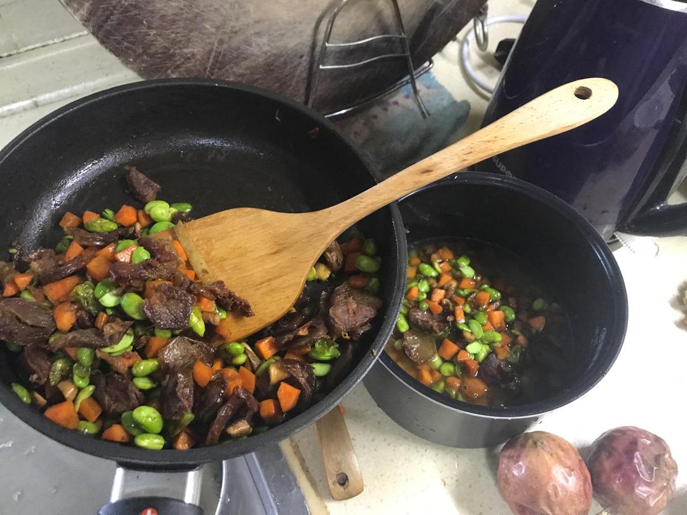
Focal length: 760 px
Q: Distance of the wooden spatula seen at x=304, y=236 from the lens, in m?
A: 0.486 m
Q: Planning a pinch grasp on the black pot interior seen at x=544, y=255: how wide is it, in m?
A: 0.178 m
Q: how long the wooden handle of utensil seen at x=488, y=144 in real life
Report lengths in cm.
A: 19.8 cm
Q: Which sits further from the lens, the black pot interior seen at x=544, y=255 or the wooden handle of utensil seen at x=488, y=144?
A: the black pot interior
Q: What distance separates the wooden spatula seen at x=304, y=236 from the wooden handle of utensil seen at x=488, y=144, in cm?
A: 13.0 cm
